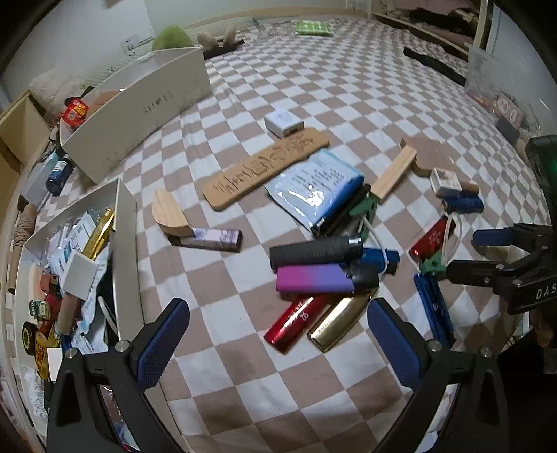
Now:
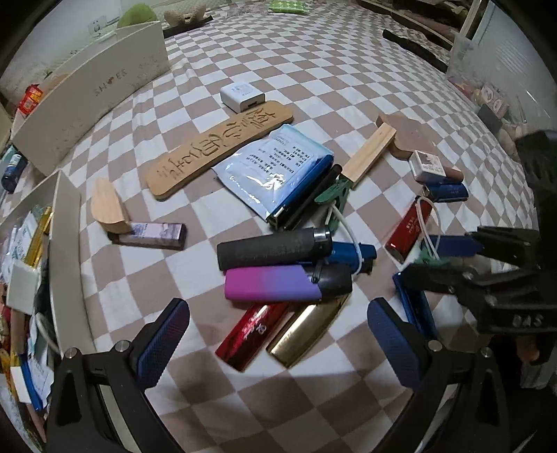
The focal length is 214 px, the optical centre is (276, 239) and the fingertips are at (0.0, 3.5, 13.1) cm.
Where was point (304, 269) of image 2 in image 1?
[341, 267]
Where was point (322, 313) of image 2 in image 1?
[355, 304]
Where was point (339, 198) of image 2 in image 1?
[368, 212]
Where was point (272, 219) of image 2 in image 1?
[315, 228]
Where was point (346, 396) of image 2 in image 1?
[372, 380]
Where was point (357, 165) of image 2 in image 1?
[384, 184]
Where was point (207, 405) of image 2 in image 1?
[249, 384]
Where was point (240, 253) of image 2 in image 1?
[288, 255]
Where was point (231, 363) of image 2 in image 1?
[276, 346]
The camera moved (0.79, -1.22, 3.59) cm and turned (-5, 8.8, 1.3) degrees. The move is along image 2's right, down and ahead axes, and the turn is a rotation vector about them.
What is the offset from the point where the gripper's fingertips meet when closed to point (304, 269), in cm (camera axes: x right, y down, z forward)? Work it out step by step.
Same point in image 1: (341, 267)
Lens distortion: too large to triangulate
Estimated depth ~ 13.5 cm
Right of the camera = (x - centre x) * depth / focal length = (304 - 276) * 13.5 / 214 = 1.8 cm
Down from the camera = (y - centre y) * depth / focal length = (269 - 239) * 13.5 / 214 = 1.9 cm
Offset = (right, down, depth) - fingertips = (1.8, 1.9, 13.5) - (0.0, 3.5, 13.1) = (1.8, -1.6, 0.4) cm
Between the fingers? maybe
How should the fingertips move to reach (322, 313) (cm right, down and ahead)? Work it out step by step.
Same point in image 1: (355, 304)
Lens distortion: too large to triangulate
Estimated depth ~ 13.6 cm
Right of the camera ~ 3.1 cm
Down from the camera ~ 5.0 cm
Offset = (right, down, depth) - fingertips = (3.1, 5.0, 13.6) - (0.0, 3.5, 13.1) = (3.1, 1.5, 0.5) cm
Between the fingers? maybe
